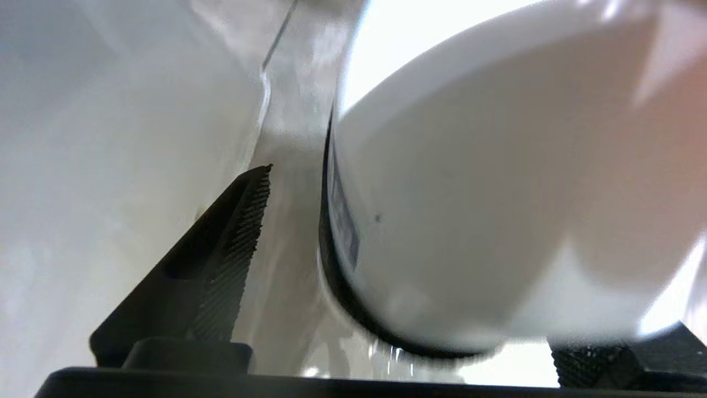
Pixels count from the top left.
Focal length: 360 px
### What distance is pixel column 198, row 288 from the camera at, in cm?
7.0 cm

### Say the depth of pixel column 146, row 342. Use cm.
5.9 cm

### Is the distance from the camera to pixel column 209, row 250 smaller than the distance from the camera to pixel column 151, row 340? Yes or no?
no

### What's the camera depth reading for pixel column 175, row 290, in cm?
6.8 cm

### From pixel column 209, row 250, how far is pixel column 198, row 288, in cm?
1.2 cm

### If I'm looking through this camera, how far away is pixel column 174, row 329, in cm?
6.3 cm

